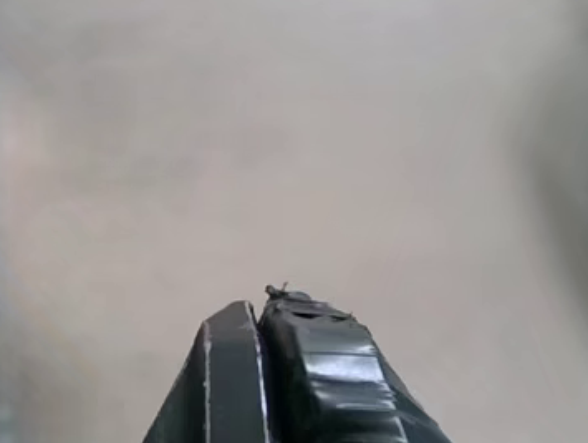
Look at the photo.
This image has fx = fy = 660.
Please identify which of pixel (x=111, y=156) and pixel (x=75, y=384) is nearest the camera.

Pixel (x=75, y=384)

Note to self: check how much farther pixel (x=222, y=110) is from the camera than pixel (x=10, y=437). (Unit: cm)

6.1 cm

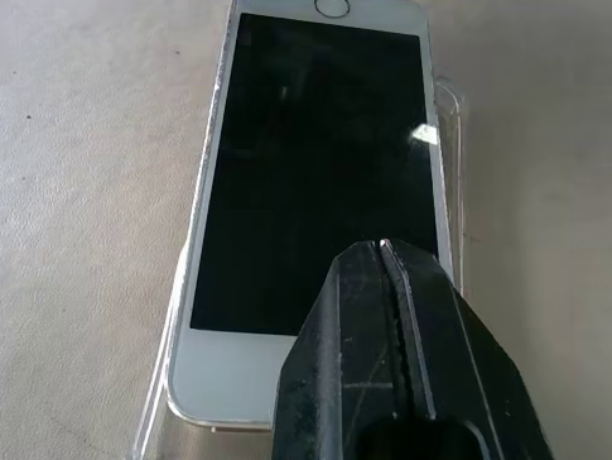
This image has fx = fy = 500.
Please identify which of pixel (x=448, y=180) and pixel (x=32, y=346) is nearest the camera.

Pixel (x=32, y=346)

